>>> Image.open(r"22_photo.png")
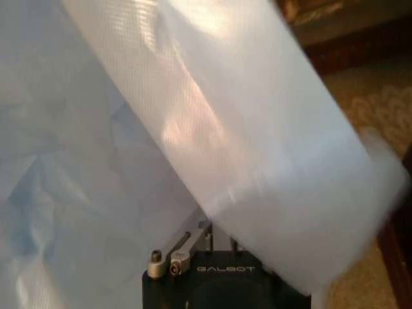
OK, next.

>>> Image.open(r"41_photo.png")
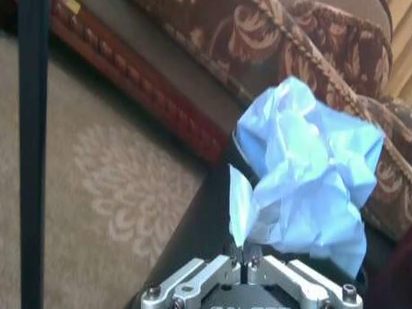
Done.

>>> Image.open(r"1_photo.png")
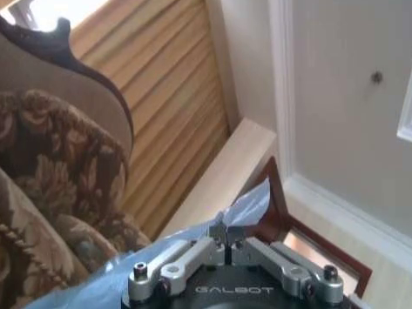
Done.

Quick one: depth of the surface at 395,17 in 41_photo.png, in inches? 94.5
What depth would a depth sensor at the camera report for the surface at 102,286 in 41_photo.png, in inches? 18.2
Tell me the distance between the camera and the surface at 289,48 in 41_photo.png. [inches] 30.7
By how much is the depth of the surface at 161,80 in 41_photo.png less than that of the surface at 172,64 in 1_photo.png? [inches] 78.1
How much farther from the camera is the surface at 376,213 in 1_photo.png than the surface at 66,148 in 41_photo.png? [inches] 90.0
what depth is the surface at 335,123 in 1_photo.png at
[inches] 105.7
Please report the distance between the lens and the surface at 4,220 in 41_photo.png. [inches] 16.8
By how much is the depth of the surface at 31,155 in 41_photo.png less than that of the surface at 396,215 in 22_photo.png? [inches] 5.8
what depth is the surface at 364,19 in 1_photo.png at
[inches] 78.5
